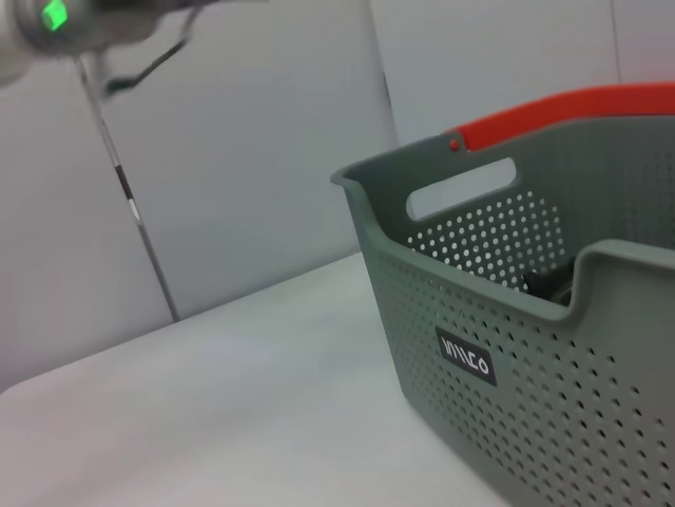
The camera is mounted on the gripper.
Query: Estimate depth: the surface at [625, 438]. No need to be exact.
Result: 27 cm.
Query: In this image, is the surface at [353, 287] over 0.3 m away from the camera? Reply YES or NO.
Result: YES.
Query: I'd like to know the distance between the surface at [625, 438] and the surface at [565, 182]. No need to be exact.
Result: 34 cm.
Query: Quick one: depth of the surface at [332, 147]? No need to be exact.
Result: 89 cm.
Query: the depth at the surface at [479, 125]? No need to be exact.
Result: 54 cm.
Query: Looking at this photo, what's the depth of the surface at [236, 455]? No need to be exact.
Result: 53 cm.
